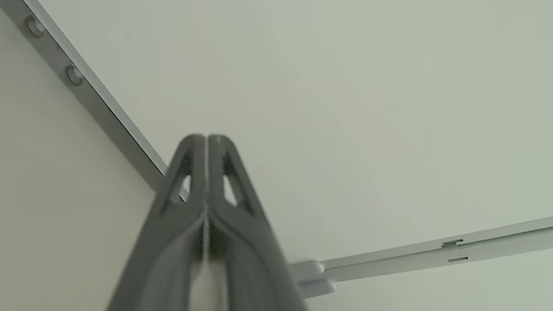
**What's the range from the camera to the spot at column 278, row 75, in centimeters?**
Depth: 65.4 cm.

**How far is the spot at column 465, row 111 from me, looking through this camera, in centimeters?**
I'd estimate 68.8 cm.

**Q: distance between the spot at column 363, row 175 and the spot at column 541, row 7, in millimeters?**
roughly 340 mm

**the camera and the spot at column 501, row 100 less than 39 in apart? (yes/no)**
Yes

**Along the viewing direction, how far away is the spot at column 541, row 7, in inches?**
That's 22.6 in.

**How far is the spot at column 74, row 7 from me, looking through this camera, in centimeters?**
Looks like 58.5 cm.

